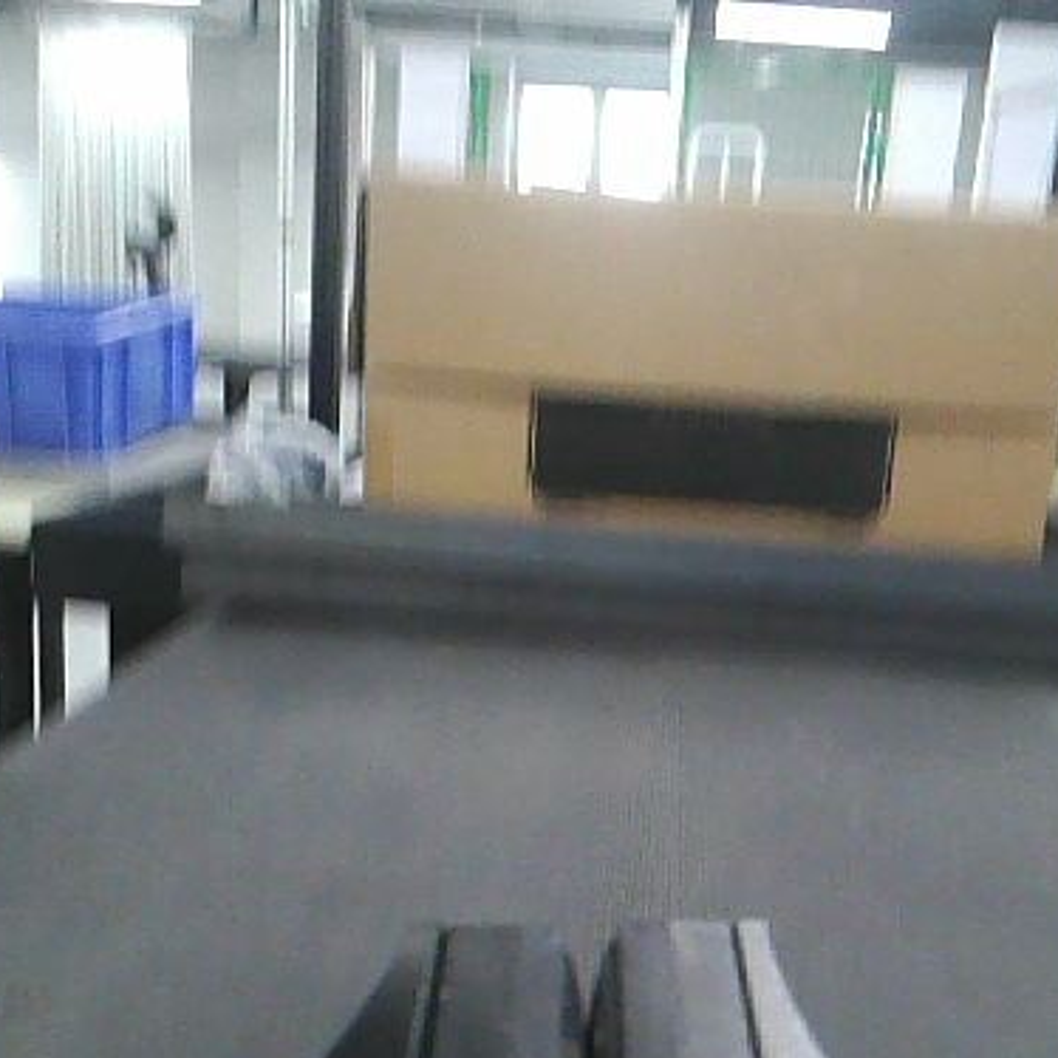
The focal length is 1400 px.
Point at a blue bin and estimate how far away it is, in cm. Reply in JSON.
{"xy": [74, 380], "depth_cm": 149.9}
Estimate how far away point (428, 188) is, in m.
0.91
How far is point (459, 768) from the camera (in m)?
0.69
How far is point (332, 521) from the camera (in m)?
0.92
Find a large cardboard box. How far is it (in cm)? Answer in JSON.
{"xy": [929, 326], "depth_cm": 90.2}
